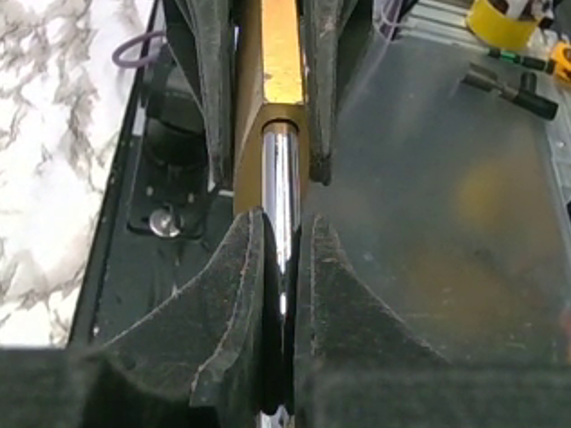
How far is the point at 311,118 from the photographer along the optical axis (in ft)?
0.61

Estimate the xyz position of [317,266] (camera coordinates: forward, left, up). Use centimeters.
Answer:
(11.1, -0.5, -0.8)

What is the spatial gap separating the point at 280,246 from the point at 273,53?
0.05 meters

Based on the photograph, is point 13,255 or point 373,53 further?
point 373,53

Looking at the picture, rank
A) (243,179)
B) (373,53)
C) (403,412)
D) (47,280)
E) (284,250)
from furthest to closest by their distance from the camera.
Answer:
(373,53) > (47,280) > (243,179) > (284,250) > (403,412)

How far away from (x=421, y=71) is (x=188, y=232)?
394 mm

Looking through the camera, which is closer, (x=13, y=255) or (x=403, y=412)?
(x=403, y=412)

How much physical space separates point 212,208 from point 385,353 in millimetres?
612

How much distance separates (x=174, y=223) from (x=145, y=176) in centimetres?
5.7

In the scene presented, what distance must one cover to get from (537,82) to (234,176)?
0.84 m

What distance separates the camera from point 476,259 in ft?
2.45

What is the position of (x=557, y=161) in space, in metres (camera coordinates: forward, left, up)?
(0.861, -0.338, 0.065)

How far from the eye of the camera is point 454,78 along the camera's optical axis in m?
0.89

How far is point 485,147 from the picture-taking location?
840 millimetres

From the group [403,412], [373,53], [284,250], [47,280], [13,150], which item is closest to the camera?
[403,412]

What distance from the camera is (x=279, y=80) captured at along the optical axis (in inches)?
5.87

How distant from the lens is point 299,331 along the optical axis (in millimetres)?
90

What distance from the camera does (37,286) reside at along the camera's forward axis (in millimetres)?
600

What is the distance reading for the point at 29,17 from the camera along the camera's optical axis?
75.0 centimetres

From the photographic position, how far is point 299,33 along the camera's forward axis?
159mm

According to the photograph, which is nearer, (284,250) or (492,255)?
(284,250)

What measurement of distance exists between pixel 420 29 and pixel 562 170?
0.26 metres

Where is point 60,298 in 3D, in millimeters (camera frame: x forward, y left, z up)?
(600, 184, -68)
